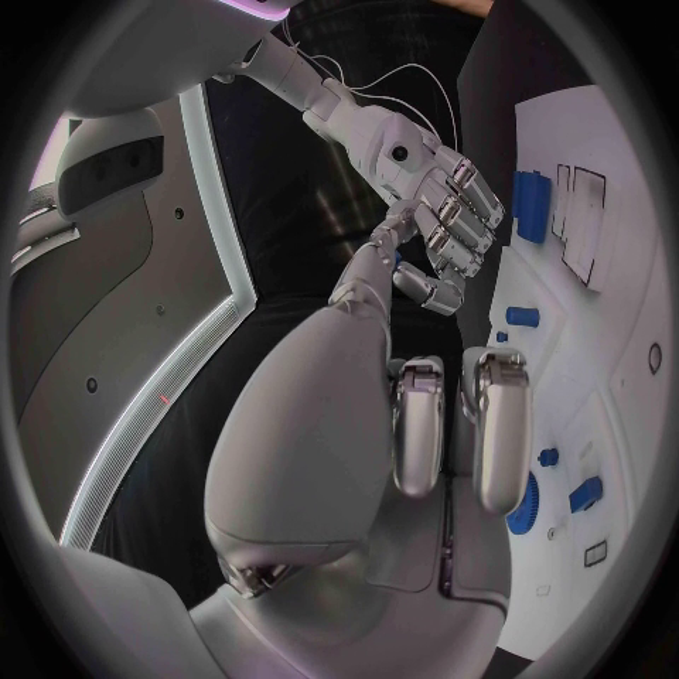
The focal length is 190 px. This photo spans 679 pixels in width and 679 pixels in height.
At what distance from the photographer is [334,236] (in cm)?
121.6

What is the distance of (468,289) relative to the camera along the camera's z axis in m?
0.441

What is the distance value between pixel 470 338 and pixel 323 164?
0.987 meters

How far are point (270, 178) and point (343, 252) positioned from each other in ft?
2.004

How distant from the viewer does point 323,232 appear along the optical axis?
1.180 m

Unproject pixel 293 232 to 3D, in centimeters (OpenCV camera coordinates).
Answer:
(-31.2, -55.6, 111.4)

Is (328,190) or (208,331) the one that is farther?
(208,331)

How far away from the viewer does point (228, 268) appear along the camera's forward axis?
1.277 metres

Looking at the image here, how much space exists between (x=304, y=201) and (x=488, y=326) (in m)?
1.068

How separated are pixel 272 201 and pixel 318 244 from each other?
14.98 inches

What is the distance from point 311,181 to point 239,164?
521 millimetres

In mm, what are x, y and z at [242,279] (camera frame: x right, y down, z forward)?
(-807, -406, 1387)

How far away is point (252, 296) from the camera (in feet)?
4.768

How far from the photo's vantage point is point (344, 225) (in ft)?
3.700

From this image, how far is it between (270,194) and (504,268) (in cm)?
121.6

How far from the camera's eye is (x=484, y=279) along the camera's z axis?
32.8cm

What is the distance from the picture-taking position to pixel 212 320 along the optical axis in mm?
1285

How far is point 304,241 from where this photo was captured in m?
1.168

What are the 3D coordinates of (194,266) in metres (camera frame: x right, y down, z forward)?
(-1.004, -0.410, 1.029)
